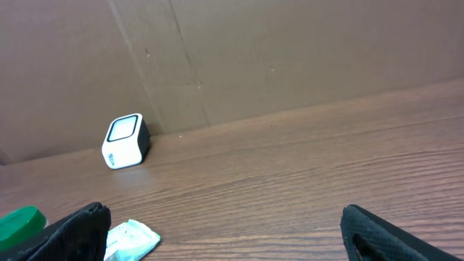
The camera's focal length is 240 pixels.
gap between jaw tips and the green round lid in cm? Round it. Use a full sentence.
From the end effector fingertips to the green round lid it is 36 centimeters.
